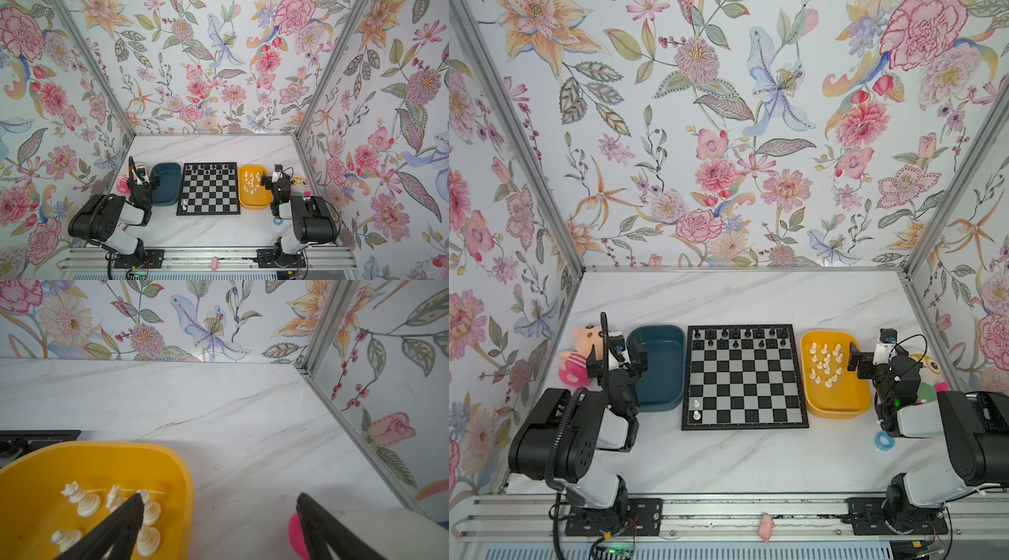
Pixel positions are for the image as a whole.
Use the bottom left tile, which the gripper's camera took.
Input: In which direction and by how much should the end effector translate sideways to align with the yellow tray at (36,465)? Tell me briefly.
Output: 0.159 m left, approximately.
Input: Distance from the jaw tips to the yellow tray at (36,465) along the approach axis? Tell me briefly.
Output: It's 0.044 m.
